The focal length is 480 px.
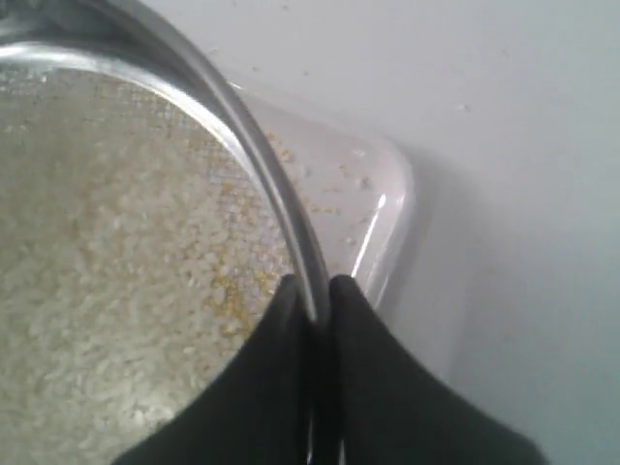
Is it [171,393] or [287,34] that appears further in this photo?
[287,34]

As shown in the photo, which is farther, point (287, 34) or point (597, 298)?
point (287, 34)

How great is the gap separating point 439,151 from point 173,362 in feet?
0.462

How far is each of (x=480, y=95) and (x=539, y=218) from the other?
60 millimetres

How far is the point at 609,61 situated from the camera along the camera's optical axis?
21.0 cm

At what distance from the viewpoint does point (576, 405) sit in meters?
0.181

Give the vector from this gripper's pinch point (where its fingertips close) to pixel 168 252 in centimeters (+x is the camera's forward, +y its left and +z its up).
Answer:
(2.1, 4.1, 2.0)

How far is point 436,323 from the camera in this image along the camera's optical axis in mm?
197

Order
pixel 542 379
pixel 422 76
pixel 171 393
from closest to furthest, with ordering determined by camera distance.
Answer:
pixel 171 393
pixel 542 379
pixel 422 76

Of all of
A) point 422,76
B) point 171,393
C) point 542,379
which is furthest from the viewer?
point 422,76

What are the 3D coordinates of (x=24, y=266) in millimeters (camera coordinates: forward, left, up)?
(148, 87, -17)

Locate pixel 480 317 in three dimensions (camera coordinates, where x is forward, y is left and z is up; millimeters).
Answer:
(195, -70, -43)

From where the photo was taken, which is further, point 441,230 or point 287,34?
point 287,34

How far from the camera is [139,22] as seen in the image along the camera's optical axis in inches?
4.70

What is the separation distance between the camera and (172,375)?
135mm

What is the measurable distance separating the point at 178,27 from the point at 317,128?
9.1 centimetres

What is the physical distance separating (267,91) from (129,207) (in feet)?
0.335

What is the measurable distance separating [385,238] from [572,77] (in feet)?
0.355

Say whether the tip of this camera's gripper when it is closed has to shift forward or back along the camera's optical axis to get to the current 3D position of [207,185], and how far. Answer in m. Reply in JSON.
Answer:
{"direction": "forward", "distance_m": 0.022}

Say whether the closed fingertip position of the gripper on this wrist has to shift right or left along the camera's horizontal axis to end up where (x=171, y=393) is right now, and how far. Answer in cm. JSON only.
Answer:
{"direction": "left", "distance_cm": 3.8}

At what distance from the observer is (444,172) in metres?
0.210

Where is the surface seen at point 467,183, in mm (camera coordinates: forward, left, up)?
(207, -69, 13)

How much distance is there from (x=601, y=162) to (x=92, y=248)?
0.198 m

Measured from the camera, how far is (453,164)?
210mm

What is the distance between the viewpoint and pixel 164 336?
13.7 cm

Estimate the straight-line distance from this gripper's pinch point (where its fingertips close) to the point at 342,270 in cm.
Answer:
8.5

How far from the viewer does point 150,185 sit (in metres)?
0.145
